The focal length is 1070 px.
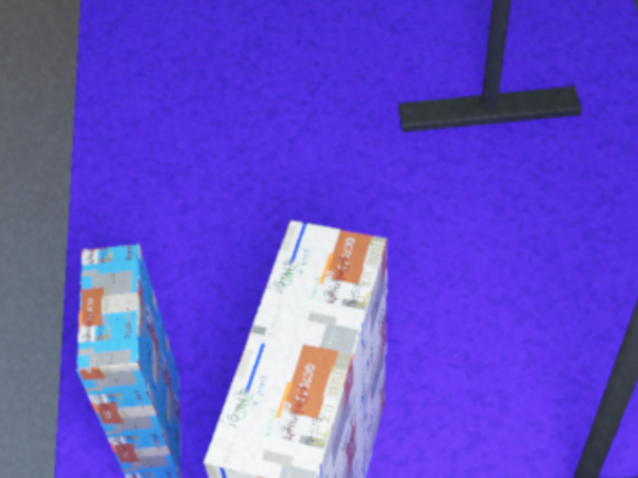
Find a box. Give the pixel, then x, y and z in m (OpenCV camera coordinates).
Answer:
(129,366), at (-0.116, 0.078, 0.651)

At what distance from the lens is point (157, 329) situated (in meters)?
0.750

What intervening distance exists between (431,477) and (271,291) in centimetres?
23.7

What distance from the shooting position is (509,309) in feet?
2.875

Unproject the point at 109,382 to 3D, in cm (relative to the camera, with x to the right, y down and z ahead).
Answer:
(-13.2, 9.0, 66.5)

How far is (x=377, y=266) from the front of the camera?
0.646m

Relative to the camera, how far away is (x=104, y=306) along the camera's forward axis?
2.222ft

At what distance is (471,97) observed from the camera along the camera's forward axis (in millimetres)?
1002

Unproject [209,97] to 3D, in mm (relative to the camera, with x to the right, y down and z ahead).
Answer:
(-105, -136, 1037)

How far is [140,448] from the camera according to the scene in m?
0.740

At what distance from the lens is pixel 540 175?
95.9cm

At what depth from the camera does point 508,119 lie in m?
0.991
